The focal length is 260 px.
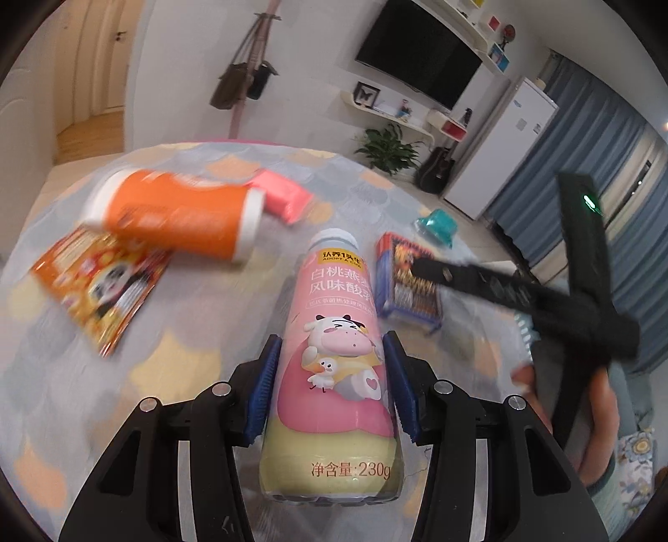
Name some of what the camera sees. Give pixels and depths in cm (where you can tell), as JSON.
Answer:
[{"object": "orange snack wrapper", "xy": [100, 284]}, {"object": "pink yogurt drink bottle", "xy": [334, 355], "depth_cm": 10.0}]

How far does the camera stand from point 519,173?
79.02 inches

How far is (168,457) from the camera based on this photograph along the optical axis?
0.178ft

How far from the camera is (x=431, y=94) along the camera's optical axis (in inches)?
59.35

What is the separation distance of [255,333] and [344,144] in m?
1.888

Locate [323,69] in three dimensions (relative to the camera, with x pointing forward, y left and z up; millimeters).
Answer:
(1188, 61, 1257)

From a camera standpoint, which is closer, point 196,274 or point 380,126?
point 196,274

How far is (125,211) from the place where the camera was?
10.0cm

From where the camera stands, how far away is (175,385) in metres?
0.109

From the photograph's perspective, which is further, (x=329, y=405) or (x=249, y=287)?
(x=249, y=287)

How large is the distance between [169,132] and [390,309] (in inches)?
63.84

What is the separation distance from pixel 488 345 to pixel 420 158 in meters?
2.357

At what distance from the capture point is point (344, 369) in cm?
9.5

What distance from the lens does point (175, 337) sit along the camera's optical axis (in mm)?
123

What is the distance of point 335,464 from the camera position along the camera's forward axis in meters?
0.067

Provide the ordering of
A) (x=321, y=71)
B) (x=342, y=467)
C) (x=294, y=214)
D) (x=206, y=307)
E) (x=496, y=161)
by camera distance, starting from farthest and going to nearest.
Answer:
(x=496, y=161) → (x=321, y=71) → (x=294, y=214) → (x=206, y=307) → (x=342, y=467)

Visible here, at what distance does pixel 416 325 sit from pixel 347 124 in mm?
1792

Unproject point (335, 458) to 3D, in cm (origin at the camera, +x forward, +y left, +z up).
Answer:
(6.9, -0.1, -5.9)
